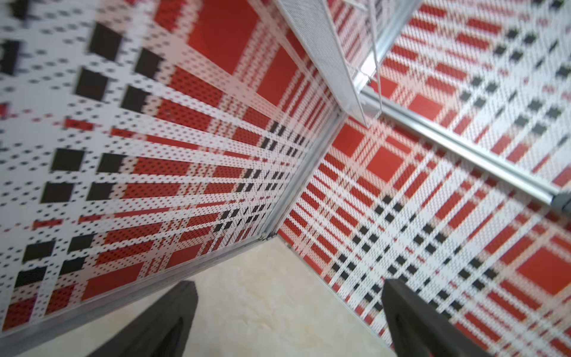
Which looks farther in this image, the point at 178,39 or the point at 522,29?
the point at 522,29

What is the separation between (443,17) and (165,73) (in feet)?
2.002

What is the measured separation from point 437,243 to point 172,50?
0.614m

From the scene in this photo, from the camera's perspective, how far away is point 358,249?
56.7cm

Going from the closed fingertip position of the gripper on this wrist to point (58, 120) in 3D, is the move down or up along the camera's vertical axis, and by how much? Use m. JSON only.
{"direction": "up", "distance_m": 0.091}

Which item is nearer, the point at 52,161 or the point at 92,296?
the point at 52,161

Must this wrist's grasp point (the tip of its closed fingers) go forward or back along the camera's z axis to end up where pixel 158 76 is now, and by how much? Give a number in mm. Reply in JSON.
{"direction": "forward", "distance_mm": 94}

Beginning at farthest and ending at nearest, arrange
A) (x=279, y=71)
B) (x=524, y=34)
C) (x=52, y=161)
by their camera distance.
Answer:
1. (x=524, y=34)
2. (x=279, y=71)
3. (x=52, y=161)

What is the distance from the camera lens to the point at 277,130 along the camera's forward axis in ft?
1.305

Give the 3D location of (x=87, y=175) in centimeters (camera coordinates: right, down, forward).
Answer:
(-19.2, -0.1, 19.1)

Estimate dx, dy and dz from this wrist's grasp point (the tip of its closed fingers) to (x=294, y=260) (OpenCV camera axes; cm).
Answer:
(1.7, 17.0, 46.4)

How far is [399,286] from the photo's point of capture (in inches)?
3.34

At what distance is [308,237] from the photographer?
63.0 cm

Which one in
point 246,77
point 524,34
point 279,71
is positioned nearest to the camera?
point 246,77

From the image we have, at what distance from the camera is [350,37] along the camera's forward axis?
1.297 feet

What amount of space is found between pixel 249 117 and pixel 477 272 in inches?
23.08

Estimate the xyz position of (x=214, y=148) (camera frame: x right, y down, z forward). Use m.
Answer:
(-0.110, -0.039, 0.300)

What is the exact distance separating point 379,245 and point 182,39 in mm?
576

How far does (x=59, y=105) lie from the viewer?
0.490 ft

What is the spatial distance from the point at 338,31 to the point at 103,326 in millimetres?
524

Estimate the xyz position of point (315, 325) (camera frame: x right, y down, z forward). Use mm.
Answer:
(57, 287, 411)

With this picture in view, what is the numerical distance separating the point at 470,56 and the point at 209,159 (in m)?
0.591

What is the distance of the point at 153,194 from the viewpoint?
0.865ft

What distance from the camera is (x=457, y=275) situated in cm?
47.0

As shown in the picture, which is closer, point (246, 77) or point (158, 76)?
point (158, 76)

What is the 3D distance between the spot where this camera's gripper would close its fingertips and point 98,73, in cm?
20.3

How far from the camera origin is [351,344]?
425 mm
